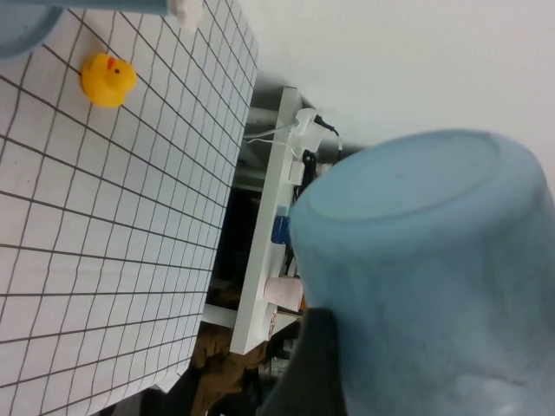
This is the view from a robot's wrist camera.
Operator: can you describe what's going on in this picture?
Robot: a big light blue, cup-like object fills the right side, close to the camera. there's a little yellow duck on a white surface with a dark grid, and more light blue things at the top left corner. behind that is a white shelf or desk with some cables, up against a pale wall.
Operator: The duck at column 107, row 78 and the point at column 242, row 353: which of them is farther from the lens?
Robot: The point at column 242, row 353
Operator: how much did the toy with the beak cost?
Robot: i can't tell its price from a photo.
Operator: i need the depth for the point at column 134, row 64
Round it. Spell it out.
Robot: Fifty-four centimetres
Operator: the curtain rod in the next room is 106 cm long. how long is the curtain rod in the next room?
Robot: it's 106 cm long.
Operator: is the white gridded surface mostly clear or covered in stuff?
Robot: it's mostly clear.
